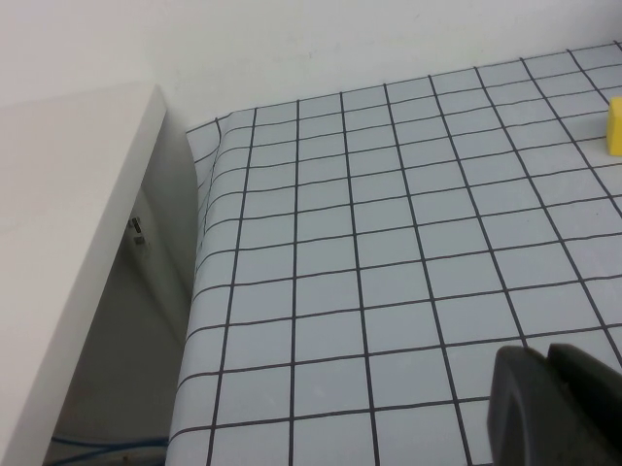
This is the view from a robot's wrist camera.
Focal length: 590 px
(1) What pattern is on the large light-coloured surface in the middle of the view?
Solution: It has a grid of dark lines that form rectangles.
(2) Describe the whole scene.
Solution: A pale surface marked with dark grid lines fills most of the view, with a plain white wall behind it and a white panel on the left. Part of a yellow object shows at the right edge, and dark gripper parts are in the bottom right corner. A blue cable can be seen low down on the left.
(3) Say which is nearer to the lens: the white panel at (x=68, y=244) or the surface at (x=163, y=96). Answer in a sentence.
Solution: In the depth comparison of the white panel at (x=68, y=244) and the surface at (x=163, y=96), the closer one is the white panel at (x=68, y=244).
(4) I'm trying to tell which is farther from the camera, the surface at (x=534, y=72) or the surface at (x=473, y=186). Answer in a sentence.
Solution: From the camera's viewpoint, the farther of the surface at (x=534, y=72) and the surface at (x=473, y=186) is the surface at (x=534, y=72).
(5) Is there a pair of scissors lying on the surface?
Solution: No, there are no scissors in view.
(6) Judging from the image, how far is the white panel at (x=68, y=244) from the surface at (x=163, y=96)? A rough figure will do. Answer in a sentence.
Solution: The surface at (x=163, y=96) lies at a distance from the white panel at (x=68, y=244) of about 25 cm.
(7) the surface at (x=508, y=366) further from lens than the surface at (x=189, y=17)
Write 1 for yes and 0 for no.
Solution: 0
